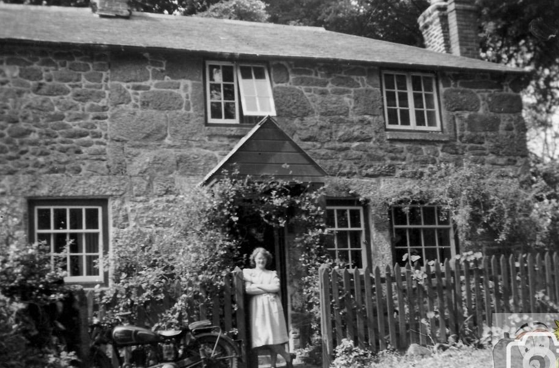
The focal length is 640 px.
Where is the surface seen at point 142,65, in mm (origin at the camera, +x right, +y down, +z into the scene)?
(-2423, -2103, 11366)

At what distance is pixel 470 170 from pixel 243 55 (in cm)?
478

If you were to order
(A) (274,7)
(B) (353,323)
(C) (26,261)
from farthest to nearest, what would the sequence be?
(A) (274,7)
(B) (353,323)
(C) (26,261)

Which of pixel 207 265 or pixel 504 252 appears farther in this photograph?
pixel 504 252

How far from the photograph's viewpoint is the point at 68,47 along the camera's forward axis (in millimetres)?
10968

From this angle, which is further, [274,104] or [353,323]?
[274,104]

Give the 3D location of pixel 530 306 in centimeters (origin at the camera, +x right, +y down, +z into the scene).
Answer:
(371, 182, 950)

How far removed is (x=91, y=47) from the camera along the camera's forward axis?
11.0 metres

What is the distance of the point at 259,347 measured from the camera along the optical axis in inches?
330

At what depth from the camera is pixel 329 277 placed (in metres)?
8.93

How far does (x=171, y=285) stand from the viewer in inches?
322

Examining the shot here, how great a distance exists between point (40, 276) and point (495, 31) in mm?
16701

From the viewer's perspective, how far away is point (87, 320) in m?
6.91

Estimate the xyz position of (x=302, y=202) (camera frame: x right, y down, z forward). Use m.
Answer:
(0.37, 0.30, 10.47)

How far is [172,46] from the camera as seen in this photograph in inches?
445

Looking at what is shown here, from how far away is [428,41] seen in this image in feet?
50.6

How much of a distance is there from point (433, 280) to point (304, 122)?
3.88m

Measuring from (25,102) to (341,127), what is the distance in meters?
5.62

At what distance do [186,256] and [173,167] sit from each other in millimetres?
2152

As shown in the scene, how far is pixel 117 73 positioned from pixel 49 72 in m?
1.12

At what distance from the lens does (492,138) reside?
1296 cm

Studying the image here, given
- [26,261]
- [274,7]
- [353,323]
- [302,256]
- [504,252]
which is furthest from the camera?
[274,7]
